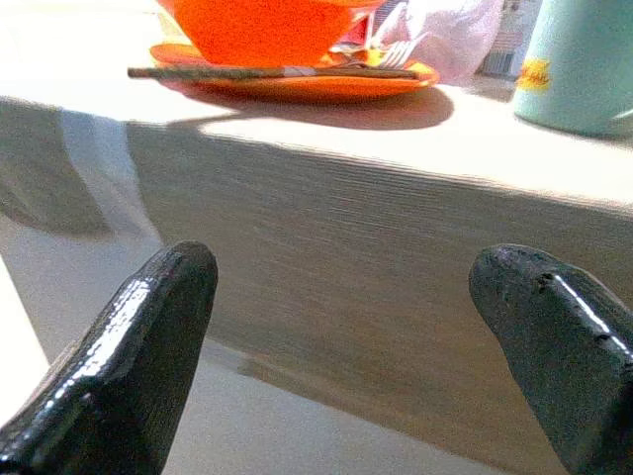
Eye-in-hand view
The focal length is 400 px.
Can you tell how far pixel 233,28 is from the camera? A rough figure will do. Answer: 0.27 metres.
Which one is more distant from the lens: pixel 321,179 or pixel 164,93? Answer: Pixel 164,93.
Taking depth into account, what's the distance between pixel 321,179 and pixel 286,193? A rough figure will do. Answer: 0.02 metres.
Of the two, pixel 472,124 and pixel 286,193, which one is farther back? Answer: Pixel 472,124.
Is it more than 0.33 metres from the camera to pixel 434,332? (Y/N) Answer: N.
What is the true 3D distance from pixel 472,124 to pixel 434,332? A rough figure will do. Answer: 0.13 metres.
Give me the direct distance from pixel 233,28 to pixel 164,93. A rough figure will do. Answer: 0.07 metres.
